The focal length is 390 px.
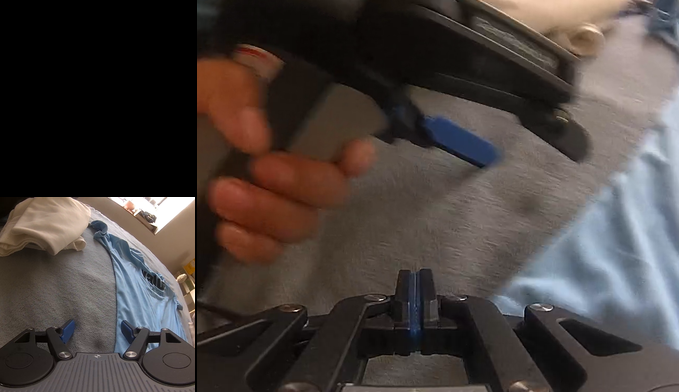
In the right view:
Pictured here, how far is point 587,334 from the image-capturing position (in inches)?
2.97

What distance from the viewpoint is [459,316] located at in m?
0.094

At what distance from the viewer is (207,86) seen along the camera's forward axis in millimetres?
116

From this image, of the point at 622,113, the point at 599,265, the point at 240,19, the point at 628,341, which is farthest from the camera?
the point at 622,113

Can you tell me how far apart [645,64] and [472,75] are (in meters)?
0.273

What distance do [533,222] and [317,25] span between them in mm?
154

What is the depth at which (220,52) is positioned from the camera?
13.1 cm

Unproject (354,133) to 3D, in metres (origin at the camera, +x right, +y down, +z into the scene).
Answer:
(-0.037, -0.028, 0.169)

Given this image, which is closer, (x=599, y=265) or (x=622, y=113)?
(x=599, y=265)

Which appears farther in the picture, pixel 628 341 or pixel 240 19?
pixel 240 19

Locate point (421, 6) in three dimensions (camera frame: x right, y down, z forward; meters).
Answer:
(-0.005, -0.065, 0.125)

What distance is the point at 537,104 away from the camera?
17.3 centimetres

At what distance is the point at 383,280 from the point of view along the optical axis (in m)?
0.206

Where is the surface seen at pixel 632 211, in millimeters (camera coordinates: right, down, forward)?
(116, 10, 213)

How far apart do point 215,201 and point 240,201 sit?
0.010 metres

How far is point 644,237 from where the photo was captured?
201 mm

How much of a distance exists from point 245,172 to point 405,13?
0.278 feet

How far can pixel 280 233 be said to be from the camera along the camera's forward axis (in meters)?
0.150

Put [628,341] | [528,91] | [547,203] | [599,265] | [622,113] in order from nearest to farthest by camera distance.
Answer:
[628,341]
[528,91]
[599,265]
[547,203]
[622,113]

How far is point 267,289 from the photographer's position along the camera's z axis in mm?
209

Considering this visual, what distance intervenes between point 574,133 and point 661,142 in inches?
4.32

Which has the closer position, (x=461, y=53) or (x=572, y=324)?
(x=572, y=324)

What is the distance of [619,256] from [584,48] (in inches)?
9.57
